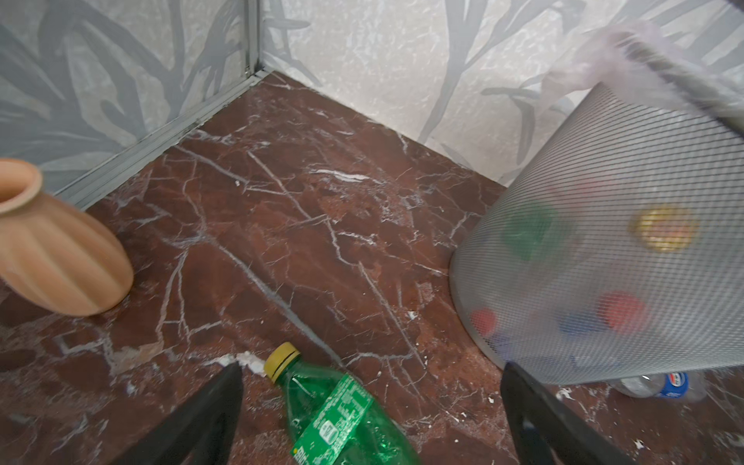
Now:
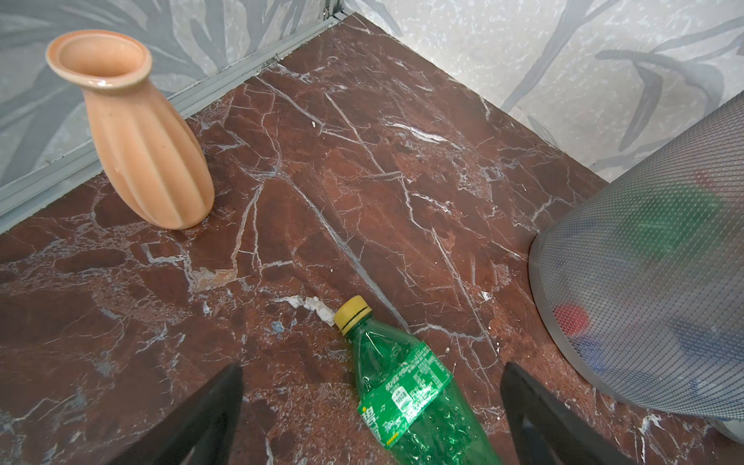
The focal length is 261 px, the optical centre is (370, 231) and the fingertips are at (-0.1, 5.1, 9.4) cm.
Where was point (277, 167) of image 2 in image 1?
[201, 232]
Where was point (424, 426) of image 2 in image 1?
[357, 451]
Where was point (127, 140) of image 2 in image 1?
[23, 250]
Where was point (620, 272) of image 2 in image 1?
[508, 275]
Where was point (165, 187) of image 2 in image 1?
[72, 281]
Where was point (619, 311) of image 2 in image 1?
[514, 308]
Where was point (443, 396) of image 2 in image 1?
[366, 420]
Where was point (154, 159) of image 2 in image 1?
[55, 259]
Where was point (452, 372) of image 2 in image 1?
[380, 394]
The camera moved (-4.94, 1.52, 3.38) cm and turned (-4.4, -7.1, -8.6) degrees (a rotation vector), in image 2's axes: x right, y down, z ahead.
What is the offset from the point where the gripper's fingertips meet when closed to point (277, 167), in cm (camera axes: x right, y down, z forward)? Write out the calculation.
Same point in image 1: (201, 232)
Lens distortion: small
Corrected for the turn = (201, 232) rotated by (4.4, 7.1, 8.6) degrees = (246, 191)
Disparity in x = 246 - 277 = -31 px
Pixels from centre = 246 - 370 = -124 px
Depth = (focal length * move right - pixels from centre * move ahead) / disparity = (261 * (-4.94) - (-124) * 3.38) / (-31) = (-1289.34 - (-419.12)) / (-31) = -870.22 / (-31) = 28.1 cm
Right of the camera ≈ -10.0 cm
Down from the camera ≈ -6.4 cm
From the fingertips = (right, down, depth) - fingertips = (-10.0, -6.4, 28.1) - (-0.1, 5.1, 9.4) = (-9.9, -11.5, 18.7) cm
Is that point where the fingertips would close? no
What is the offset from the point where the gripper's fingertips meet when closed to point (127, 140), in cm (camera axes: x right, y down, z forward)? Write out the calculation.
Same point in image 1: (23, 250)
Lens distortion: small, but non-square pixels can throw off triangulation
Depth by eye ≈ 14.7 cm
Right of the camera ≈ -13.7 cm
Down from the camera ≈ -4.8 cm
From the fingertips = (right, down, depth) - fingertips = (-13.7, -4.8, 14.7) - (-0.1, 5.1, 9.4) = (-13.6, -9.9, 5.3) cm
Is that point where the fingertips would close? no
